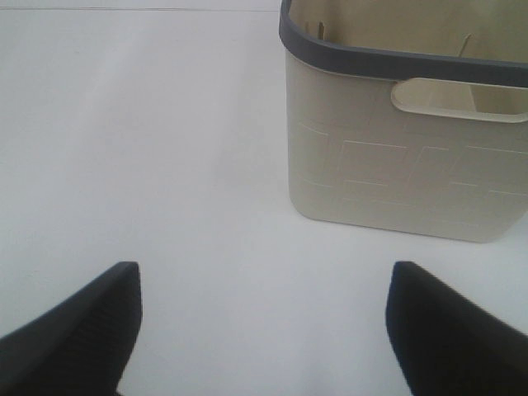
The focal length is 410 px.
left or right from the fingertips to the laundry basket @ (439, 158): right
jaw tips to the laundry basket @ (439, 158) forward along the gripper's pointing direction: 0.194 meters
